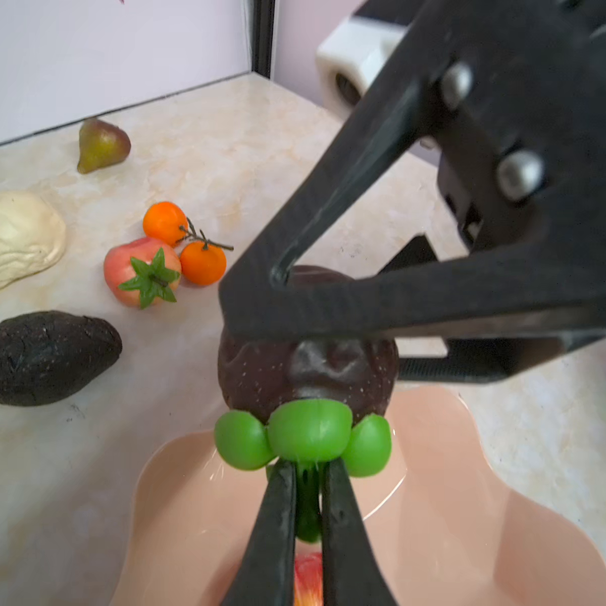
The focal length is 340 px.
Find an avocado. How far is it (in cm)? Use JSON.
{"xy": [41, 354], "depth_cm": 21.0}
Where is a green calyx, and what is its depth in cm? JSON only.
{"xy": [152, 281], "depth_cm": 27.8}
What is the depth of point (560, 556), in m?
0.181
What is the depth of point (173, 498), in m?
0.174
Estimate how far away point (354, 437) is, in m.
0.094
